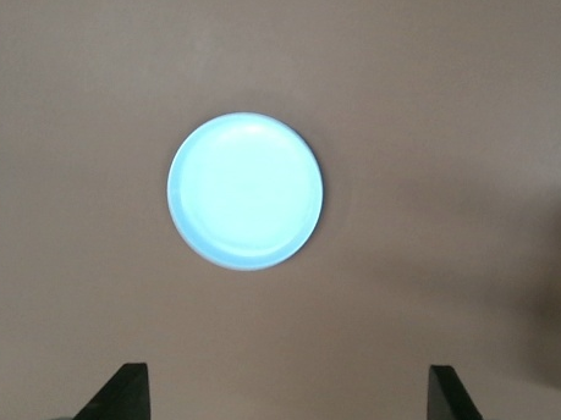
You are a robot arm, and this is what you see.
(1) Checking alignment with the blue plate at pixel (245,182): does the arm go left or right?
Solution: left
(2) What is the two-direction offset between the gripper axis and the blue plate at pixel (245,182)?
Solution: 0.078m to the left; 0.063m up
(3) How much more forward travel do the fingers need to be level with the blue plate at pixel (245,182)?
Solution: 0.414m
